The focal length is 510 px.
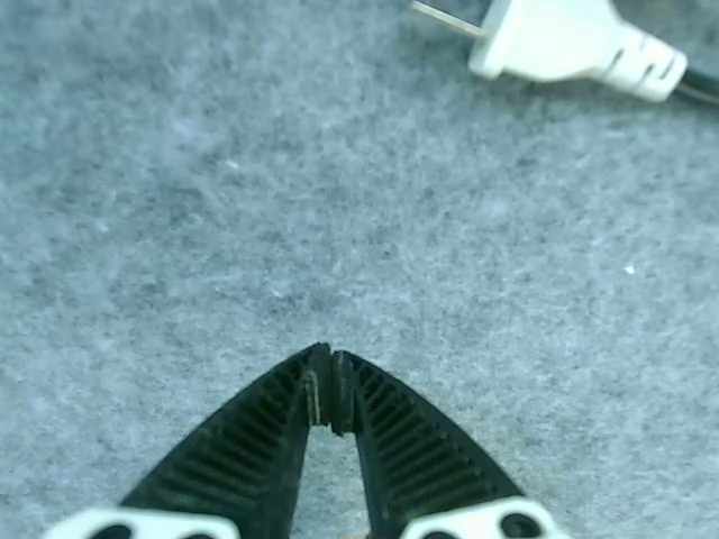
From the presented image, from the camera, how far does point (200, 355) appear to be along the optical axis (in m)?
0.133

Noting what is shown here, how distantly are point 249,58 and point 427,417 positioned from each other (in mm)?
79

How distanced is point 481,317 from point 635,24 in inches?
2.76

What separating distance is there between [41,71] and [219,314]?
64 millimetres

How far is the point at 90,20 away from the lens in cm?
9.8

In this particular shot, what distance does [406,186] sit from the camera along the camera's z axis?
0.368ft

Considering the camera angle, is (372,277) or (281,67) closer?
(281,67)

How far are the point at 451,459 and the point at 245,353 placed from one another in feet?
0.214

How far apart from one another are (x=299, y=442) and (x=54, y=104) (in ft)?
0.281

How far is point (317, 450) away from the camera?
0.148 metres

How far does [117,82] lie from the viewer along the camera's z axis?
0.338 feet

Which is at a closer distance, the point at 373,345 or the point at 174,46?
the point at 174,46

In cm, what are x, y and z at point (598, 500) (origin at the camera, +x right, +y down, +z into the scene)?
(6.8, 6.9, 15.4)

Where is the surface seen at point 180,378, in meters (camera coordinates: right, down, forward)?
(-0.052, 0.029, 0.137)

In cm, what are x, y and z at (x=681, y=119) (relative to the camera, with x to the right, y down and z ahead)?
(6.4, -3.2, 10.5)

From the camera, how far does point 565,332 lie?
12.9 centimetres

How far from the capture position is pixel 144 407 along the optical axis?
0.142 m

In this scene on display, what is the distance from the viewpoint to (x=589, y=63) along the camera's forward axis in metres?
0.092

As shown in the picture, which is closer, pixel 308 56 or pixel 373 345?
pixel 308 56

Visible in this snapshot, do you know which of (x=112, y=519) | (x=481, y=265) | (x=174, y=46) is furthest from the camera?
(x=481, y=265)

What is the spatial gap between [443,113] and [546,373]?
74 millimetres

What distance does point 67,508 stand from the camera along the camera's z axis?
16.0 centimetres

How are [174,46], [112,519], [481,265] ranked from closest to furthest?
[112,519], [174,46], [481,265]
